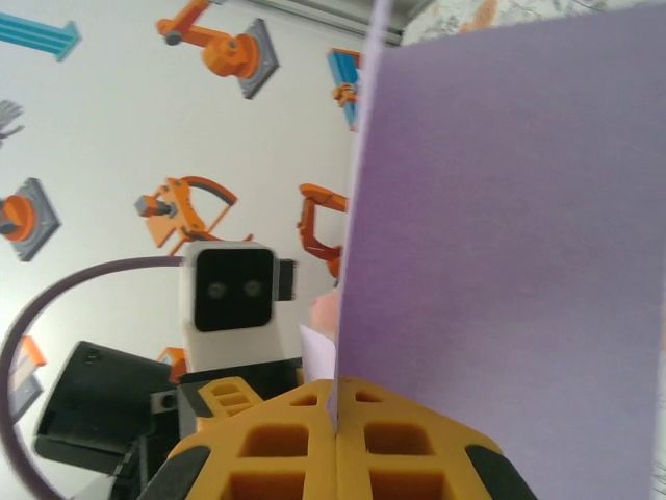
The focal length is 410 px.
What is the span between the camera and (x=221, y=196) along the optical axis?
673 millimetres

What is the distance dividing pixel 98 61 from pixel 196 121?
0.157 metres

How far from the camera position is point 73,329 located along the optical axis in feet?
2.069

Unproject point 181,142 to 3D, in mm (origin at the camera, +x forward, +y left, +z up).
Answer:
(647, 241, 169)

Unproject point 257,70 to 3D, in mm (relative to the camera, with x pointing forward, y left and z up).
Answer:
(662, 124, 290)

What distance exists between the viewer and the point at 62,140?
0.600 metres

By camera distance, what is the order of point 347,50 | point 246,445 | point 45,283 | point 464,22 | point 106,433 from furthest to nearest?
point 347,50
point 45,283
point 464,22
point 106,433
point 246,445

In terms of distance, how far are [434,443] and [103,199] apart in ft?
2.234

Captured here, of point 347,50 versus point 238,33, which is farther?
point 347,50

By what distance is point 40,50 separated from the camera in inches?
22.75

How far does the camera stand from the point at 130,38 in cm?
60.8

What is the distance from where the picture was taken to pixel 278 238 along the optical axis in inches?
27.77

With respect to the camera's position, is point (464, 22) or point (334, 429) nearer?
point (334, 429)

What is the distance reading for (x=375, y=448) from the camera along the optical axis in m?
0.074

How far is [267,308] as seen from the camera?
0.213 meters

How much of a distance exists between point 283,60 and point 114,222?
37.4 centimetres

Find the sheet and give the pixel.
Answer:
[500,260]

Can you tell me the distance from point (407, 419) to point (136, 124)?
67.5 centimetres
